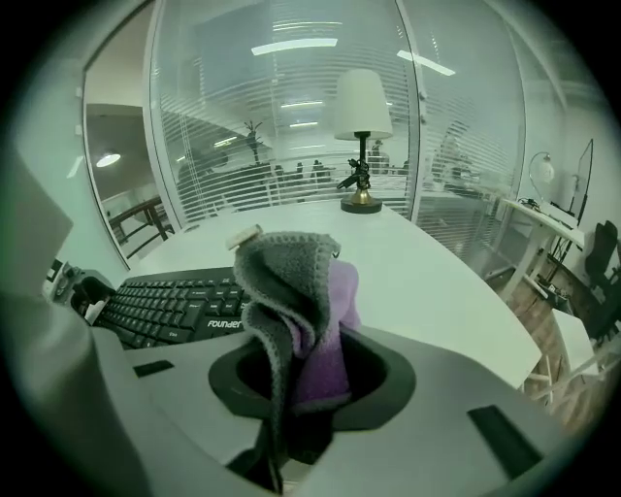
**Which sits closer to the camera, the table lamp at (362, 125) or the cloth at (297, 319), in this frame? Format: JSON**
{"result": "cloth"}

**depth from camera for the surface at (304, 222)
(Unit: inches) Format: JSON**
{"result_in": 14.6}

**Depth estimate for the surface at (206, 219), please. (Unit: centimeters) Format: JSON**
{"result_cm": 54.1}

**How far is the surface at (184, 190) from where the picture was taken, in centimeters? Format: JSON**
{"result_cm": 49.8}

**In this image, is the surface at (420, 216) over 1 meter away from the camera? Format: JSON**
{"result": false}

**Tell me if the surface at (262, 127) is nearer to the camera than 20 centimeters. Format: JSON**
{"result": false}

